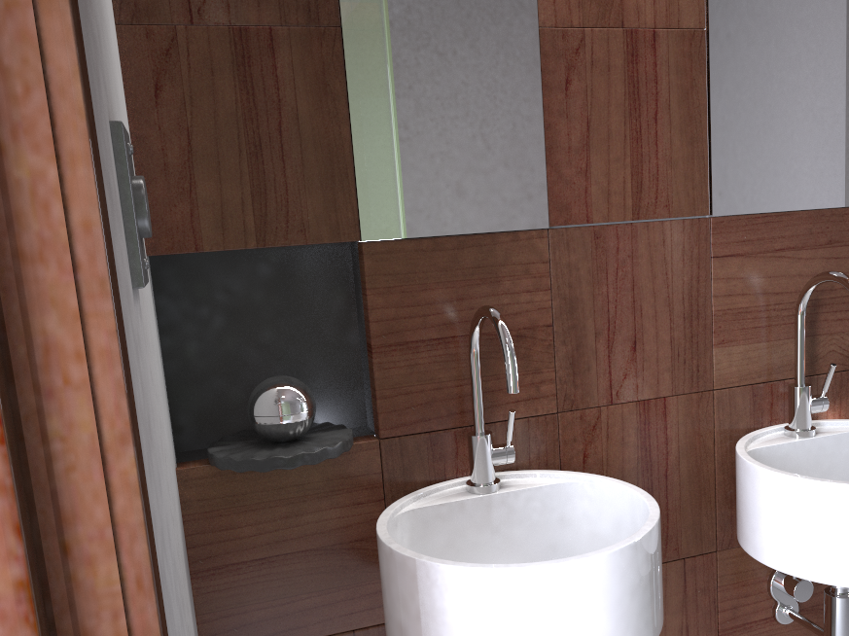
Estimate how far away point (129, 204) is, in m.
0.888
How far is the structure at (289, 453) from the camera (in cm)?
135.0
